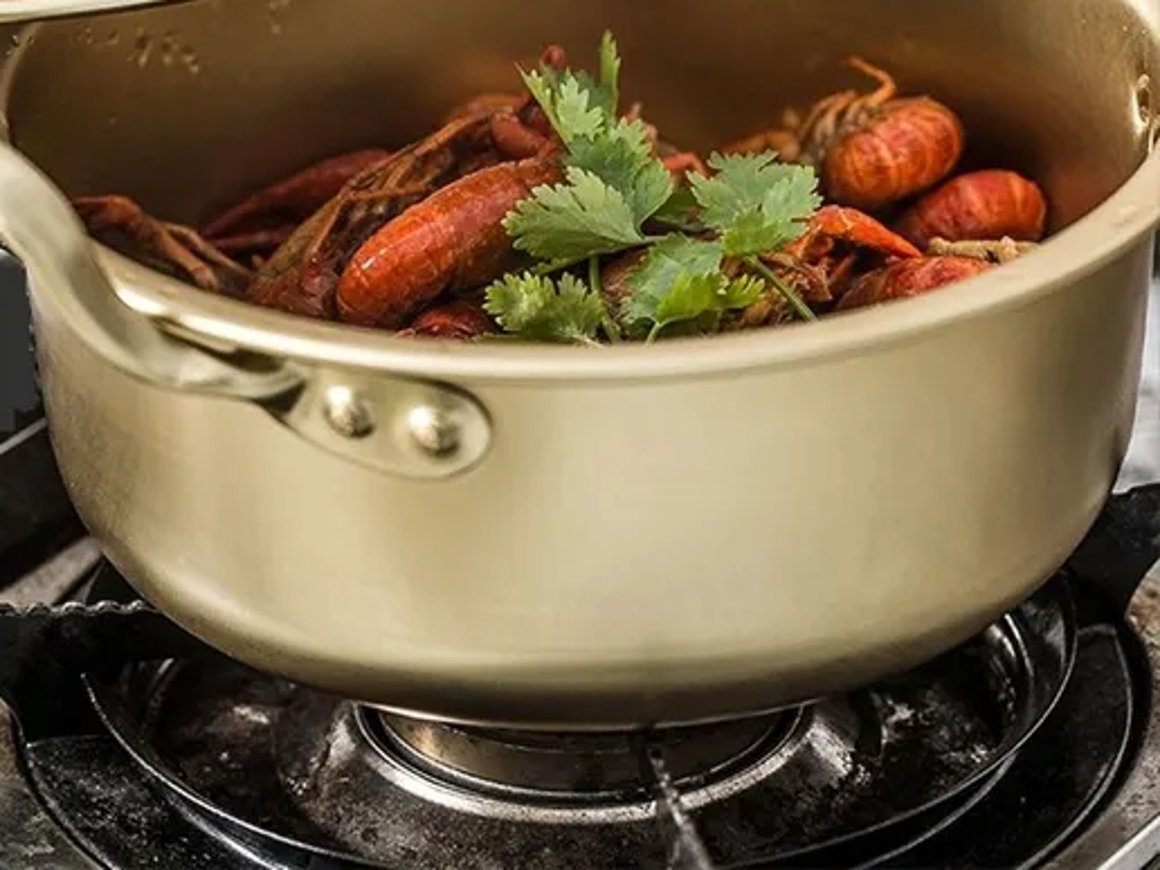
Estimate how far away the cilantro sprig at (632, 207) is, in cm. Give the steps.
Edges: (510, 212), (818, 212)
Physical span ≈ 6.5 cm
Span in the image = 818 − 510 = 308 px
Focal length ≈ 4610 px
Depth = focal length × physical span ÷ span in the image = 4610 × 6.5 ÷ 308 = 97.3 cm
